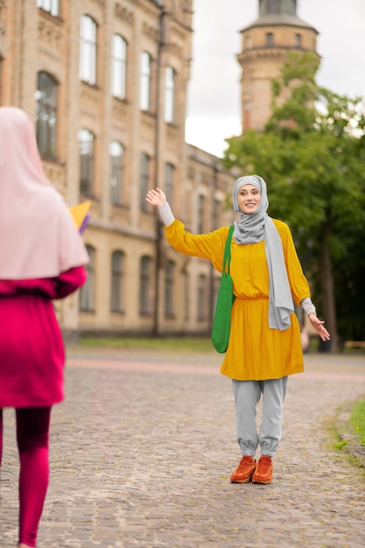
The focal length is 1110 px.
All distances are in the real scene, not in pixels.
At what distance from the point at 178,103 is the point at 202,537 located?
131ft

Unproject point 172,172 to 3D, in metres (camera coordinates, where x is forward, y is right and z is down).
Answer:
(44.84, -0.39, -4.13)

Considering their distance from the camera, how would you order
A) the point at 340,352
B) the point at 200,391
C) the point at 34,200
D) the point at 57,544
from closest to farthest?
the point at 34,200
the point at 57,544
the point at 200,391
the point at 340,352

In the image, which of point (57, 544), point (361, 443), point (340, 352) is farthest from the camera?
point (340, 352)

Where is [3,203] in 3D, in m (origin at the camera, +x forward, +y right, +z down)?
(4.46, -0.72, -0.28)

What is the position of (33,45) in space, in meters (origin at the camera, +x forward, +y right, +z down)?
(31.23, -4.20, -6.44)

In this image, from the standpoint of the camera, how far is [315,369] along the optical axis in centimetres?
2475

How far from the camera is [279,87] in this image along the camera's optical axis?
136ft

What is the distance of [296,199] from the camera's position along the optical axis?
127 ft

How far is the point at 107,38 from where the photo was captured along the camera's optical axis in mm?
37781

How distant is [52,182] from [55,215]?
93.4 ft

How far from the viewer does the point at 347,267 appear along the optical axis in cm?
4462

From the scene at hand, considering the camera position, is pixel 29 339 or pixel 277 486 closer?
pixel 29 339

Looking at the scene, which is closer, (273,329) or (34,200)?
(34,200)

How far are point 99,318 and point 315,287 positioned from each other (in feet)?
42.6

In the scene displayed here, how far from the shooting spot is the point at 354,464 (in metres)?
8.48

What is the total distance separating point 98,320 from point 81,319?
1276 millimetres

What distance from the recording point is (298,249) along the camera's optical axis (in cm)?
4272

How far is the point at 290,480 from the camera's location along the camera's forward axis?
25.0ft

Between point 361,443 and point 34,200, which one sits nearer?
point 34,200

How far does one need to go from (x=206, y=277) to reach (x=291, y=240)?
143 ft

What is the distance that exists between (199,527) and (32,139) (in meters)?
2.45

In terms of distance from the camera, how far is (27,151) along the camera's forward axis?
4.46 m
